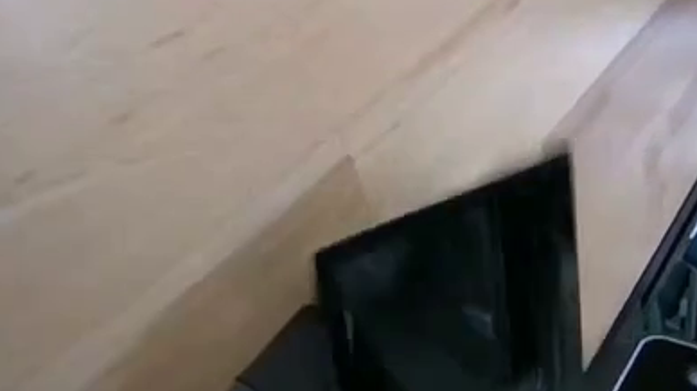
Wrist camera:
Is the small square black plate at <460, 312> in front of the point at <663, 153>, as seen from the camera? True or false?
true
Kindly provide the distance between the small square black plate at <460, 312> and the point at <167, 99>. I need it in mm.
88 millimeters
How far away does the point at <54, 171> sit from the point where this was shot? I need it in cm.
7.3 centimeters
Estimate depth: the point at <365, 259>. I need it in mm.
118 millimeters
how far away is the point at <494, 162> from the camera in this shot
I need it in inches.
6.1 inches
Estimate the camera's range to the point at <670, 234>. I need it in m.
0.271 meters
